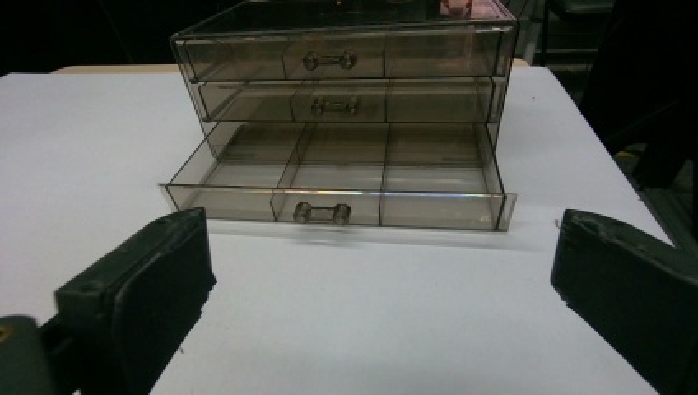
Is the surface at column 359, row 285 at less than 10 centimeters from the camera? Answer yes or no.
no

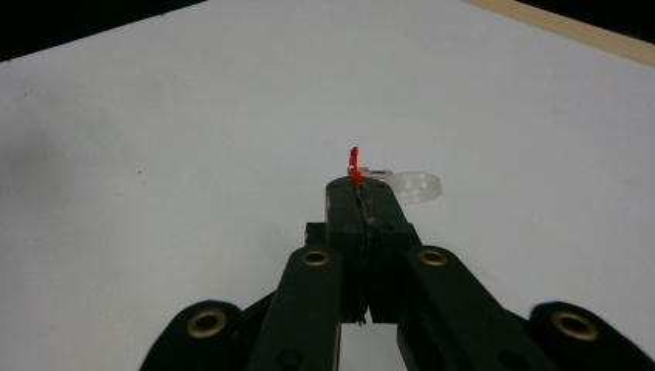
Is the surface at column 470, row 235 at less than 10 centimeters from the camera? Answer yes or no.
no

